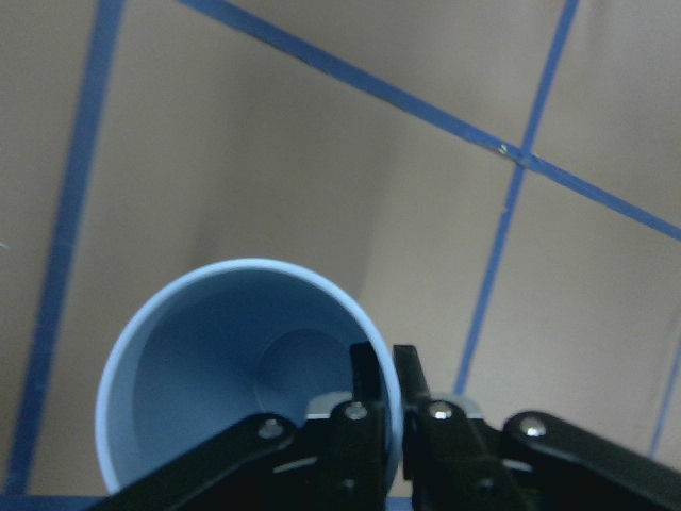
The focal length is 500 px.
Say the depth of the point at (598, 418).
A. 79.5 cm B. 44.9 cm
B

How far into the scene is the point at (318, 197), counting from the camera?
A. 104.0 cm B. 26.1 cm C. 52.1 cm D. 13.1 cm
B

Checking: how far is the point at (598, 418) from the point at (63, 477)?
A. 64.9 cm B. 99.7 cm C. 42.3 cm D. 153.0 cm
C

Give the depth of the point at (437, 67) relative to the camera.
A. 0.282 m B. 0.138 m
A

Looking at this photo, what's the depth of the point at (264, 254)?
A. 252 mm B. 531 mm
A

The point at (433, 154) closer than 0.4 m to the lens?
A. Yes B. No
A

